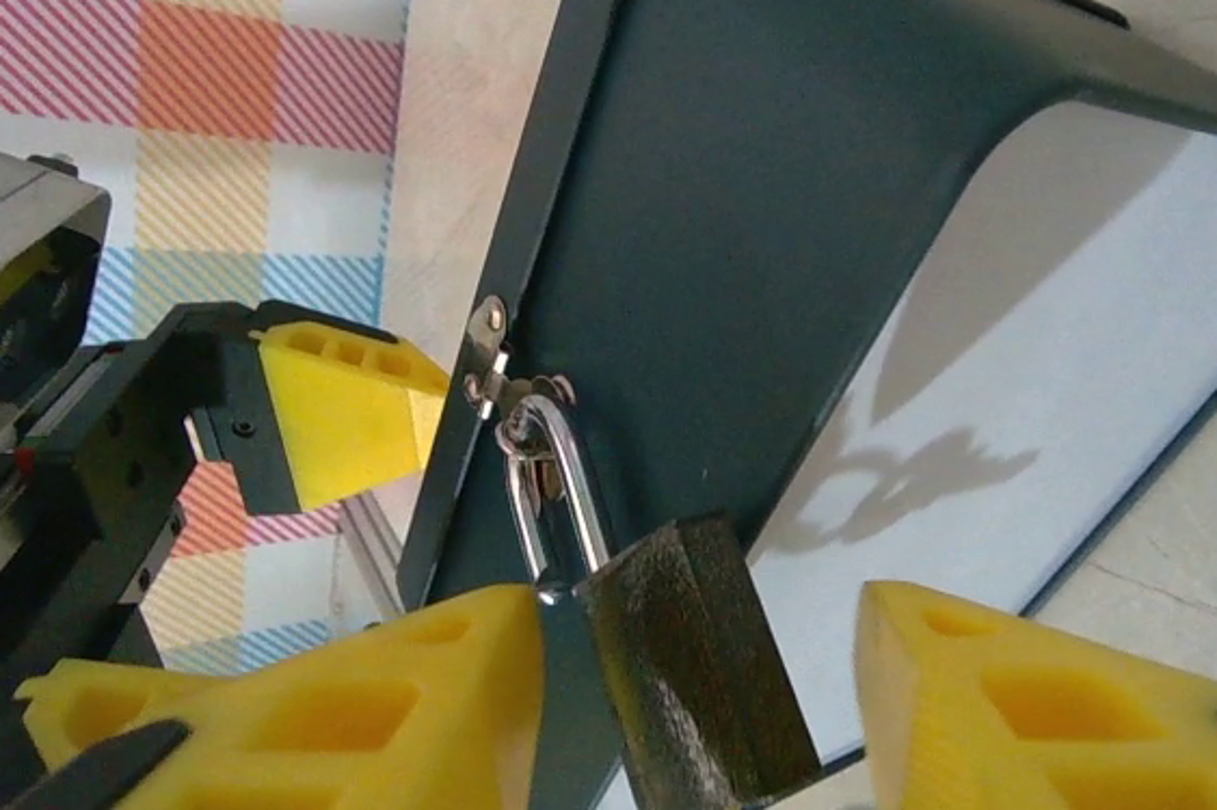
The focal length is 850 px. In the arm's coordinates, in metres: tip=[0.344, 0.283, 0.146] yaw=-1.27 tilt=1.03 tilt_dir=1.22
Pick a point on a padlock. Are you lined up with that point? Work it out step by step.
Padlock: at (692, 662)
Spot straight below the gripper: (695, 627)
Offset right in the picture ≈ 0.002 m
Offset up in the picture ≈ -0.003 m
Picture right, in the arm's axes = (cos(yaw), sin(yaw)) = (cos(-1.27), sin(-1.27)) = (0.296, -0.955)
Picture up, in the arm's axes = (-sin(yaw), cos(yaw)) = (0.955, 0.296)
Move = offset right * picture right + offset up * picture up = 0.002 * (0.296, -0.955) + (-0.003) * (0.955, 0.296) = (-0.002, -0.003) m
Target = tip + move = (0.344, 0.283) + (-0.002, -0.003) = (0.342, 0.280) m
Length of the move = sqrt((-0.002)^2 + (-0.003)^2) = 0.004 m
Lined up (within 0.02 m)? 0.004 < 0.02, so yes
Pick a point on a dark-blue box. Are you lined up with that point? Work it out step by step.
Dark-blue box: at (779, 219)
Spot straight below the gripper: (695, 627)
Offset right in the picture ≈ 0.007 m
Offset up in the picture ≈ 0.045 m
Picture right, in the arm's axes = (cos(yaw), sin(yaw)) = (cos(-1.27), sin(-1.27)) = (0.296, -0.955)
Picture up, in the arm's axes = (-sin(yaw), cos(yaw)) = (0.955, 0.296)
Move = offset right * picture right + offset up * picture up = 0.007 * (0.296, -0.955) + 0.045 * (0.955, 0.296) = (0.045, 0.007) m
Target = tip + move = (0.344, 0.283) + (0.045, 0.007) = (0.389, 0.290) m
Length of the move = sqrt(0.045^2 + 0.007^2) = 0.046 m
Lined up (within 0.02 m)? 0.046 >= 0.02, so no
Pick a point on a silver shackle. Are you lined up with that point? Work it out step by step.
Silver shackle: at (541, 489)
Spot straight below the gripper: (695, 627)
Offset right in the picture ≈ -0.047 m
Offset up in the picture ≈ 0.009 m
Picture right, in the arm's axes = (cos(yaw), sin(yaw)) = (cos(-1.27), sin(-1.27)) = (0.296, -0.955)
Picture up, in the arm's axes = (-sin(yaw), cos(yaw)) = (0.955, 0.296)
Move = offset right * picture right + offset up * picture up = -0.047 * (0.296, -0.955) + 0.009 * (0.955, 0.296) = (-0.005, 0.048) m
Target = tip + move = (0.344, 0.283) + (-0.005, 0.048) = (0.339, 0.331) m
Length of the move = sqrt((-0.005)^2 + 0.048^2) = 0.048 m
Lined up (within 0.02 m)? 0.048 >= 0.02, so no
